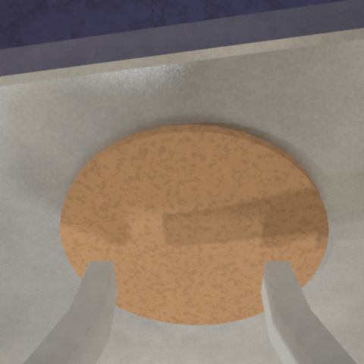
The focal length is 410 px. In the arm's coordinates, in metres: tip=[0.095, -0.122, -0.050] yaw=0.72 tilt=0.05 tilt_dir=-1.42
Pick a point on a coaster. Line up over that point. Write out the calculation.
Coaster: at (193, 221)
Going straight down, the gripper lands at: (190, 236)
Offset right in the picture ≈ 0.002 m
Offset up in the picture ≈ 0.006 m
Picture right, in the arm's axes = (cos(yaw), sin(yaw)) = (cos(0.72), sin(0.72)) = (0.752, 0.659)
Picture up, in the arm's axes = (-sin(yaw), cos(yaw)) = (-0.659, 0.752)
Move = offset right × picture right + offset up × picture up = 0.002 × (0.752, 0.659) + 0.006 × (-0.659, 0.752) = (-0.002, 0.006) m
New position = tip + move = (0.095, -0.122) + (-0.002, 0.006) = (0.093, -0.116) m
Length of the move = √((-0.002)² + 0.006²) = 0.006 m
Lined up already (within 0.02 m)? 0.006 < 0.02, so yes
